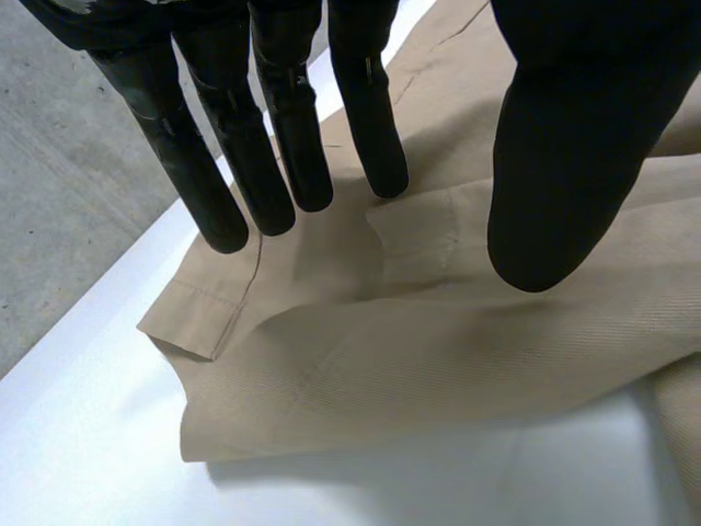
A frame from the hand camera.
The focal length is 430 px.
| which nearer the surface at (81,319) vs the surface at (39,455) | the surface at (39,455) |
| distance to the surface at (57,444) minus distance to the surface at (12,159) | -192 millimeters |
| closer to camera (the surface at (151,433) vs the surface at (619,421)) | the surface at (619,421) |
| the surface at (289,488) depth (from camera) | 152 millimeters |
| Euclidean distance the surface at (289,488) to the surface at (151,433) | 107 millimeters |
